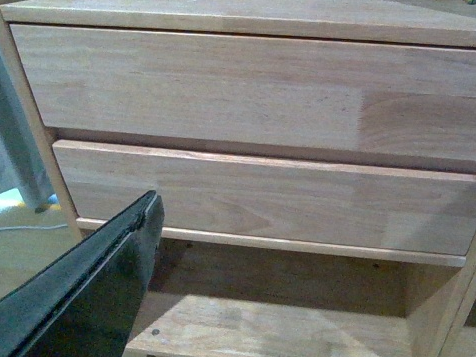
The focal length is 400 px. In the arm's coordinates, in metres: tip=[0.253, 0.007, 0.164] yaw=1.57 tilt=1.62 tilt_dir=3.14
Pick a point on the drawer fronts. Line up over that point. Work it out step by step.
Drawer fronts: at (266, 94)
Where the gripper would land: (309, 329)
Offset right in the image ≈ -0.023 m
Offset up in the image ≈ 0.309 m
Image right, in the arm's axes = (cos(yaw), sin(yaw)) = (cos(1.57), sin(1.57)) = (0.001, 1.000)
Image up, in the arm's axes = (-sin(yaw), cos(yaw)) = (-1.000, 0.001)
Move = offset right · image right + offset up · image up = -0.023 · (0.001, 1.000) + 0.309 · (-1.000, 0.001) = (-0.309, -0.023) m
New position = tip + move = (0.253, 0.007) + (-0.309, -0.023) = (-0.056, -0.016) m
Length of the move = √((-0.309)² + (-0.023)²) = 0.310 m
Already lined up (within 0.02 m)? 0.310 ≥ 0.02, so no
